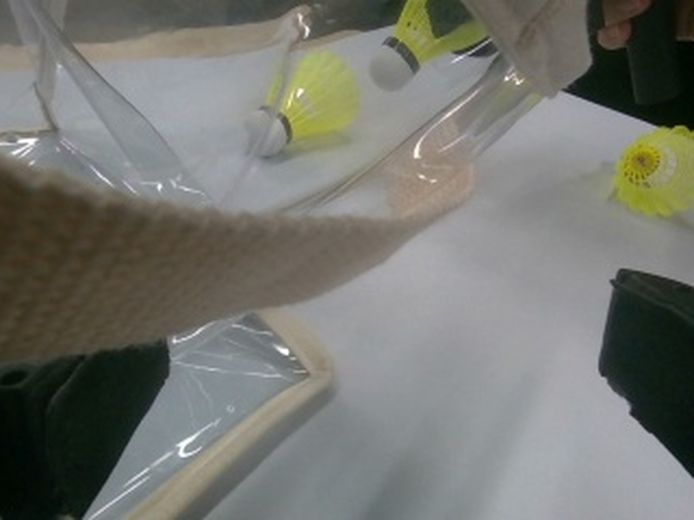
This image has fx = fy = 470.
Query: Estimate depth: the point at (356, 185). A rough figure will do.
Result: 30 centimeters.
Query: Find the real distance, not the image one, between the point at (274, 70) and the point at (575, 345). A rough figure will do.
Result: 35 centimeters.
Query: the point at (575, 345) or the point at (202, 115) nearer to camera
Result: The point at (575, 345).
